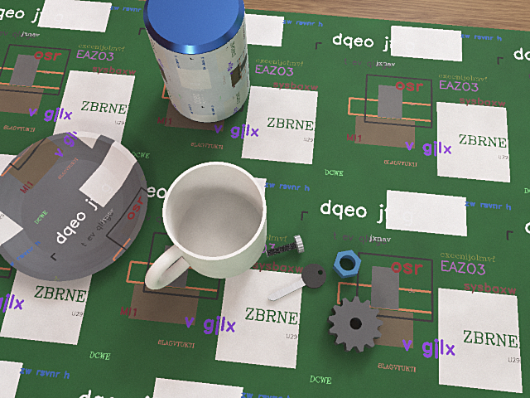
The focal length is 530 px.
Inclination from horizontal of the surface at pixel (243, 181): 90°
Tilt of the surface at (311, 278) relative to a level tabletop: 0°
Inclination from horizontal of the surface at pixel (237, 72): 90°
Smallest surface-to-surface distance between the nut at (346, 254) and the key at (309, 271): 7 millimeters
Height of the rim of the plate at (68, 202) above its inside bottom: 9 millimeters
